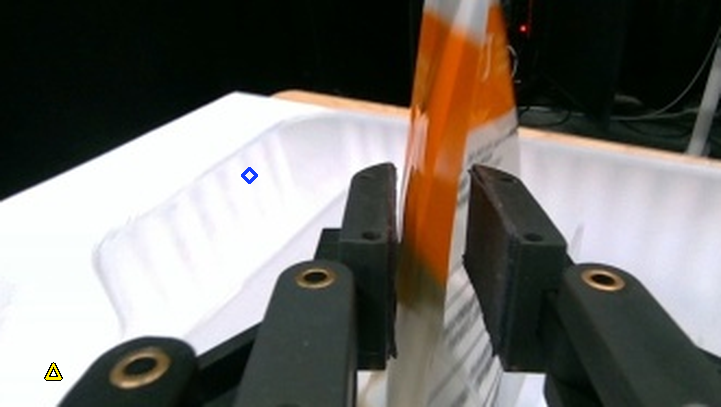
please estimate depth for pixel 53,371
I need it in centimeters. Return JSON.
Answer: {"result_cm": 24.4}
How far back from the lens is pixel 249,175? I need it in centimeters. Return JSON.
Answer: {"result_cm": 22.2}
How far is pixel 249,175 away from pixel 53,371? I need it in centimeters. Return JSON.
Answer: {"result_cm": 14.0}
